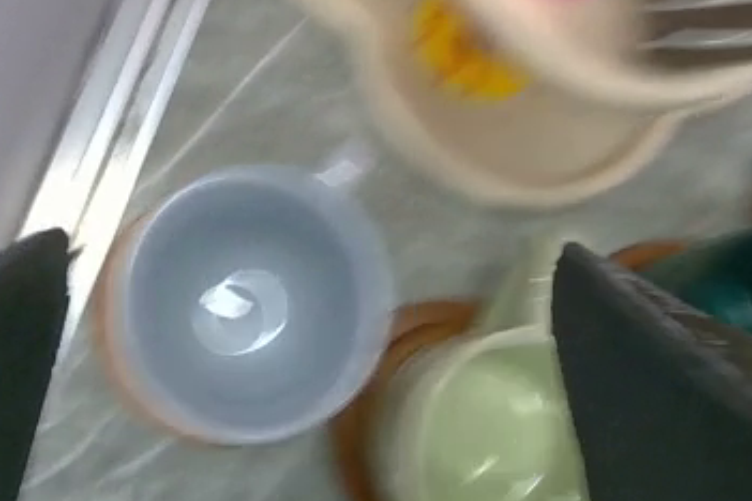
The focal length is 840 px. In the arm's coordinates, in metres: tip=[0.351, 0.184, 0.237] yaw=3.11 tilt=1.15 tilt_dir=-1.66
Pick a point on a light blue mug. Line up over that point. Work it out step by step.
Light blue mug: pixel (243, 302)
Going straight down, the gripper lands at: (264, 326)
Gap right in the picture ≈ -0.008 m
Gap up in the picture ≈ 0.009 m
Picture right, in the arm's axes = (cos(yaw), sin(yaw)) = (cos(3.11), sin(3.11)) = (-1.000, 0.032)
Picture up, in the arm's axes = (-sin(yaw), cos(yaw)) = (-0.032, -1.000)
Move = gap right × picture right + gap up × picture up = -0.008 × (-1.000, 0.032) + 0.009 × (-0.032, -1.000) = (0.008, -0.009) m
Target = tip + move = (0.351, 0.184) + (0.008, -0.009) = (0.359, 0.175) m
Distance to move = √(0.008² + (-0.009)²) = 0.012 m
Lined up to begin with (within 0.02 m)? 0.012 < 0.02, so yes
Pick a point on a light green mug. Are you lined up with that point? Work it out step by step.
Light green mug: pixel (506, 463)
Going straight down, the gripper lands at: (264, 326)
Gap right in the picture ≈ 0.098 m
Gap up in the picture ≈ -0.050 m
Picture right, in the arm's axes = (cos(yaw), sin(yaw)) = (cos(3.11), sin(3.11)) = (-1.000, 0.032)
Picture up, in the arm's axes = (-sin(yaw), cos(yaw)) = (-0.032, -1.000)
Move = gap right × picture right + gap up × picture up = 0.098 × (-1.000, 0.032) + (-0.050) × (-0.032, -1.000) = (-0.096, 0.053) m
Target = tip + move = (0.351, 0.184) + (-0.096, 0.053) = (0.255, 0.237) m
Distance to move = √((-0.096)² + 0.053²) = 0.110 m
Lined up (within 0.02 m)? 0.110 ≥ 0.02, so no
